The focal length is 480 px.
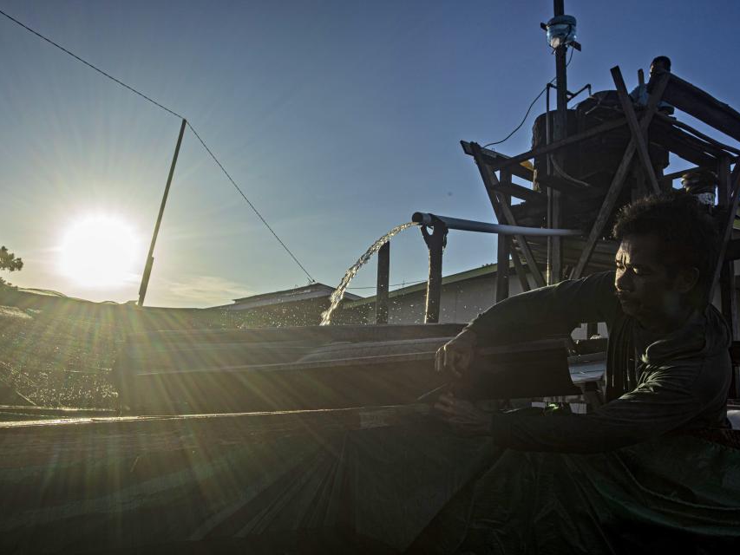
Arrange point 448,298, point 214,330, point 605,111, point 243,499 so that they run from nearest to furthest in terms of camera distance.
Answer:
point 243,499, point 214,330, point 605,111, point 448,298

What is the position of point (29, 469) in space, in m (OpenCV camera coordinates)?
(-0.94, 0.53, 1.36)

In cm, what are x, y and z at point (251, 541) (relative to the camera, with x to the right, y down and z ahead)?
(-37, 82, 150)

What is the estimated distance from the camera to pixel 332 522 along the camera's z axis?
1621 mm

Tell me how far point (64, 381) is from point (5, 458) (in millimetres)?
4075

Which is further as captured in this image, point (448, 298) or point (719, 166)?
point (448, 298)

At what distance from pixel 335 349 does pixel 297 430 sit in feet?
5.62

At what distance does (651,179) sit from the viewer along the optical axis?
5323mm

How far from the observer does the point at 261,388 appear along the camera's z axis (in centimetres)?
319

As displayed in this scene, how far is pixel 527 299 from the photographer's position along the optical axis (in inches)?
103

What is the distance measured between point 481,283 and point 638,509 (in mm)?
11261

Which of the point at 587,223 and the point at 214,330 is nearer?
the point at 214,330

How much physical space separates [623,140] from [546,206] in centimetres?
131

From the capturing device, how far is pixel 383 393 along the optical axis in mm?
3352

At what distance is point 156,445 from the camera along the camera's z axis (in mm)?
1515

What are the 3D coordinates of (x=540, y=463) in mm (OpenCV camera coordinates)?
(608, 666, 1695)

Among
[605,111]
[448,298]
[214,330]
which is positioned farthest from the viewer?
[448,298]

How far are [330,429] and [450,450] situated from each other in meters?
0.44

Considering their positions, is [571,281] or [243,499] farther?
[571,281]

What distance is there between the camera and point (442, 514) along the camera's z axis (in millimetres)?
1629

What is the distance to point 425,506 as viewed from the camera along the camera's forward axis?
1620 mm

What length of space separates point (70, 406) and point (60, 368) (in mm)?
395

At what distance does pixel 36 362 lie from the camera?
182 inches
